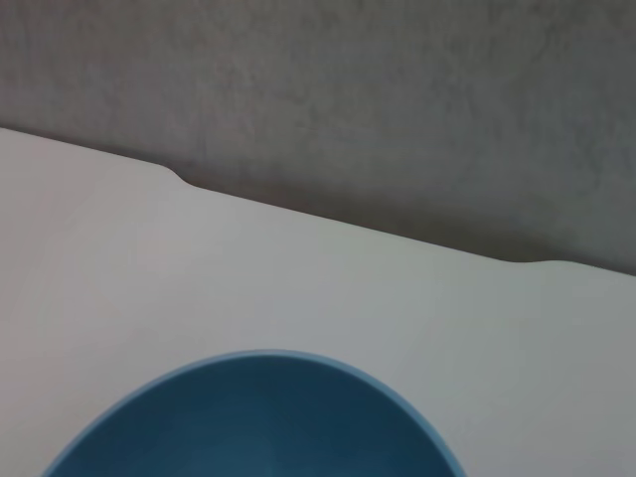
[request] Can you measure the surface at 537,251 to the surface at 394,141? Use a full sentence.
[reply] The distance separating the surface at 537,251 and the surface at 394,141 is roughly 16.4cm.
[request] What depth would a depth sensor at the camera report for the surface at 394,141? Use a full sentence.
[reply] Seen from the camera, the surface at 394,141 lies at a depth of 53.6cm.
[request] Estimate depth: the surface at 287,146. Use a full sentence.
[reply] Relative to the camera, the surface at 287,146 sits at a depth of 57.7cm.
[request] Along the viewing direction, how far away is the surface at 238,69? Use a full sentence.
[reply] The surface at 238,69 lies at roughly 55.0cm from the camera.
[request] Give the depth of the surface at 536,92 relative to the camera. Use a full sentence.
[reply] The depth of the surface at 536,92 is 47.2cm.
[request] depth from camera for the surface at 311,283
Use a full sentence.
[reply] The estimated depth of the surface at 311,283 from the camera is 47.6cm.
